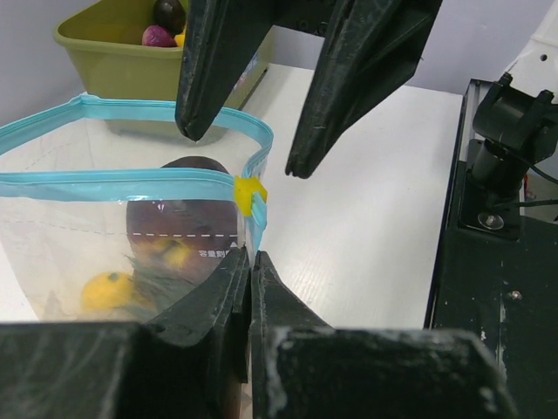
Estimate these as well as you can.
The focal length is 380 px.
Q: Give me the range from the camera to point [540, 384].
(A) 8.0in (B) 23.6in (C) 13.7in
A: C
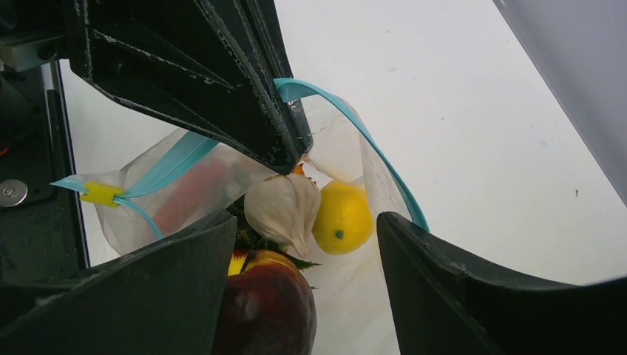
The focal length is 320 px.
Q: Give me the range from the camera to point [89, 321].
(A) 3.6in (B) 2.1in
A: B
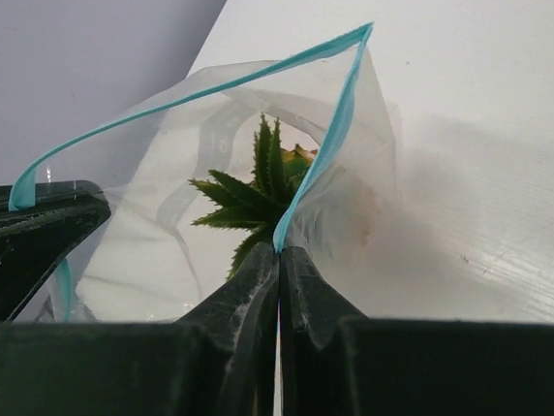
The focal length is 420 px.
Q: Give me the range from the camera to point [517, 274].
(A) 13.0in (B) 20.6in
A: A
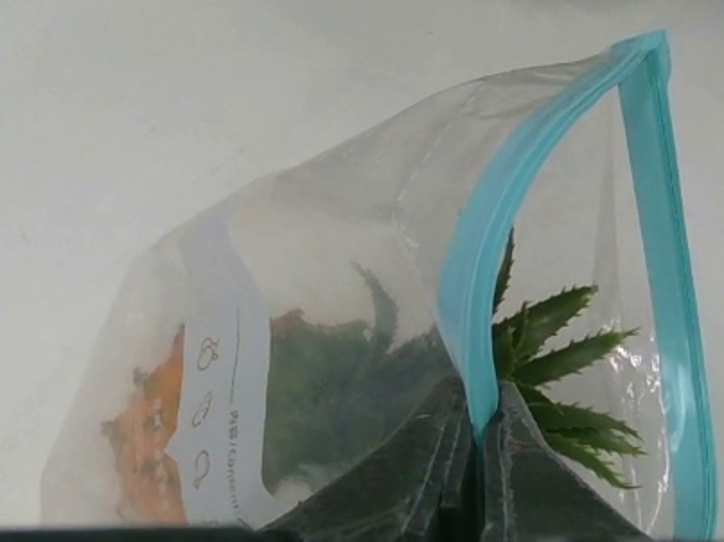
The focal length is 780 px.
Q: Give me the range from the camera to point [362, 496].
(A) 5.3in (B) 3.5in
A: B
